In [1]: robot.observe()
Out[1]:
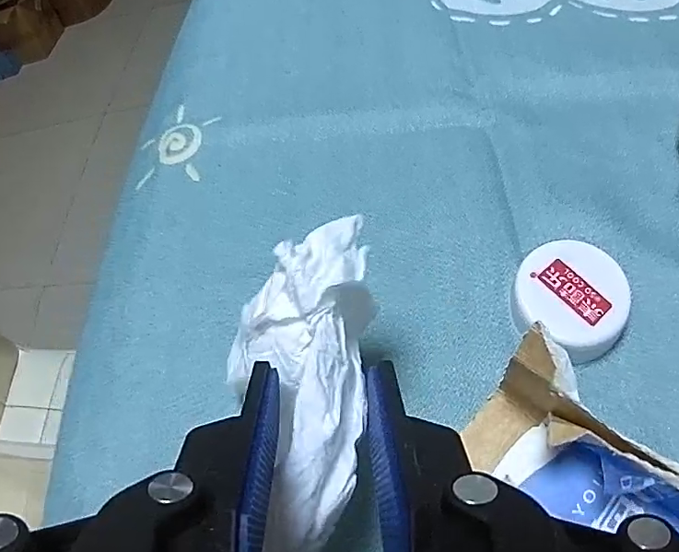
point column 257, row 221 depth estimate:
21.1 cm
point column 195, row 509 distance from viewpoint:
7.6 cm
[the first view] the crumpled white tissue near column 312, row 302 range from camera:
13.3 cm
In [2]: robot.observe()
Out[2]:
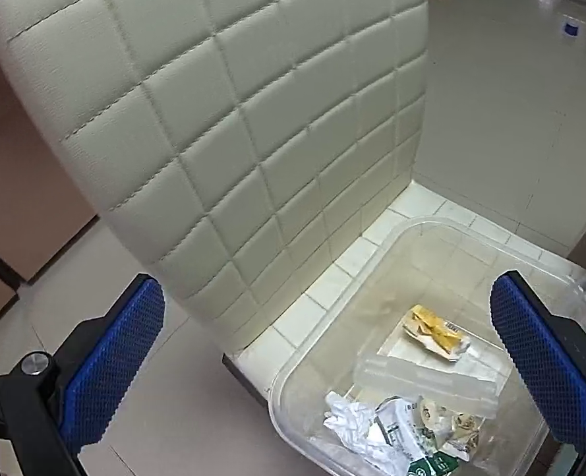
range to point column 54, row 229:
116.4 cm
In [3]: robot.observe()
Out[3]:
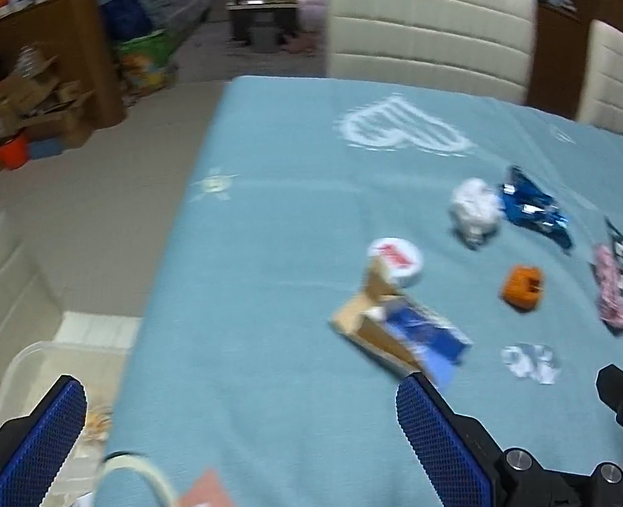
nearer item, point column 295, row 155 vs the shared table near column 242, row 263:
the shared table near column 242, row 263
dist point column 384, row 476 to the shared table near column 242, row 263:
17.5 cm
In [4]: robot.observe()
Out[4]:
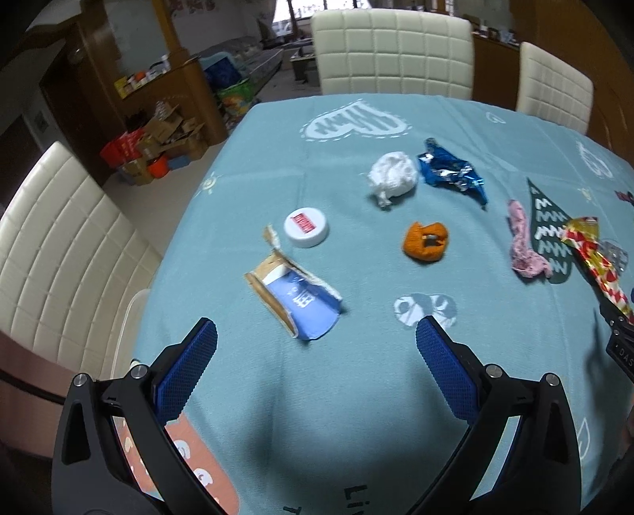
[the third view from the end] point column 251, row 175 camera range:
34.4 cm
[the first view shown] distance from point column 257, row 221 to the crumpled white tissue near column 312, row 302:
8.6 cm
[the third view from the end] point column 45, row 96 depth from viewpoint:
18.8 cm
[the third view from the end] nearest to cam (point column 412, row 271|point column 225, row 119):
point column 225, row 119
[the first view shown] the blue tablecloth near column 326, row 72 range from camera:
25.3 cm
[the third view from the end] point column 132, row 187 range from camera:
25.5 cm
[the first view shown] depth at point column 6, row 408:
52.9 cm
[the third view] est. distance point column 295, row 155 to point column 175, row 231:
14.4 cm
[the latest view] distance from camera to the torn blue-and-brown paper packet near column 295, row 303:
18.9 cm
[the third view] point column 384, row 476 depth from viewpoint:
18.0 cm
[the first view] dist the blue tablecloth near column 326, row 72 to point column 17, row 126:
171.3 cm
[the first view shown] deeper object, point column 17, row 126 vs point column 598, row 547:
point column 17, row 126
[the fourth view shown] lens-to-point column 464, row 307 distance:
16.4 cm
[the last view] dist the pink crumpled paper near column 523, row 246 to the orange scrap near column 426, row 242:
9.8 cm
